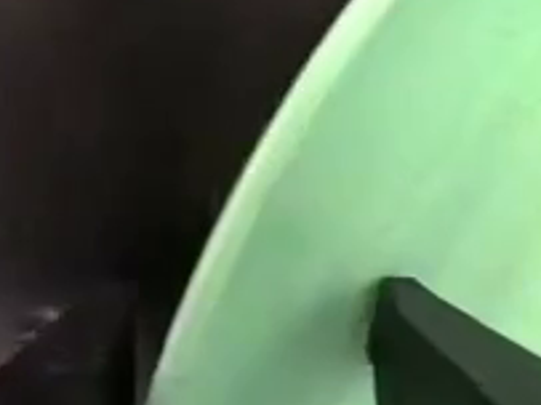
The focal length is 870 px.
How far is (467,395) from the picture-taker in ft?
0.269

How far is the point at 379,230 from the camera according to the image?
94 mm

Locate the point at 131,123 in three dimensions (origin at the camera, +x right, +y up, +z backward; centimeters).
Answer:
(-1.9, 1.0, -11.4)

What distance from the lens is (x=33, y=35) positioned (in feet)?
0.362

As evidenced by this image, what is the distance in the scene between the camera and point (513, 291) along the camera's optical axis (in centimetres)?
11.0

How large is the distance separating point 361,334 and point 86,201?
41 mm

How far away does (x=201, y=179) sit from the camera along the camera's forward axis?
11.6cm

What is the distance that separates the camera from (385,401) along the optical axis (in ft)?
0.342

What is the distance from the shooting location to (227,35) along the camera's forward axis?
4.41 inches

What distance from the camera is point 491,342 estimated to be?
0.288ft

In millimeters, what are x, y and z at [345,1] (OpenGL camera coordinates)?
(9, 26, -112)

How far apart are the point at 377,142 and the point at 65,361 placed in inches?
1.44

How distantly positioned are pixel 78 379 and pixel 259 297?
0.063 feet

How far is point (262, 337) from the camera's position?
8.7 cm

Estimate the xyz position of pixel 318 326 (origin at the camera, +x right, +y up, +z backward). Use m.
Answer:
(0.005, -0.013, -0.094)
